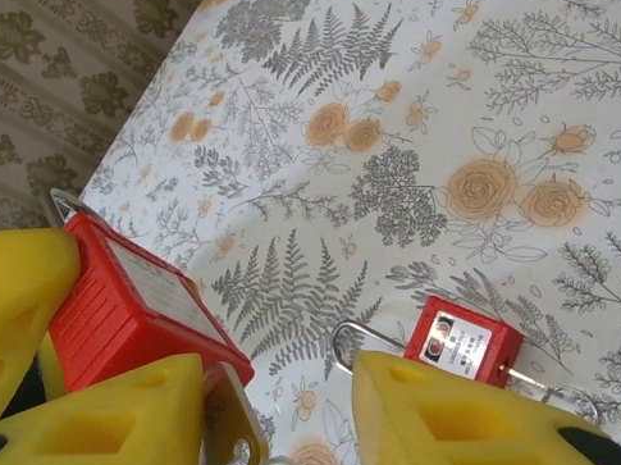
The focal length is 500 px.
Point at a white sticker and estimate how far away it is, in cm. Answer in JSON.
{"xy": [455, 346], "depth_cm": 24.5}
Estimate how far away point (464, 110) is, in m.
0.328
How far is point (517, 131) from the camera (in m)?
0.296
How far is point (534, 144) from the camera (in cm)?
28.6
